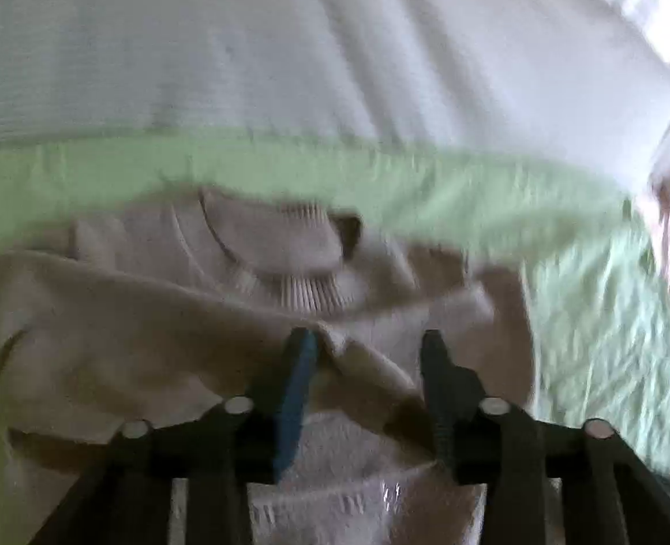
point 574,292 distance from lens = 39.1 cm
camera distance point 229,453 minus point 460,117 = -30.0 cm
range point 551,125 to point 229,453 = 53.8 cm
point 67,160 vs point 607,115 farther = point 607,115
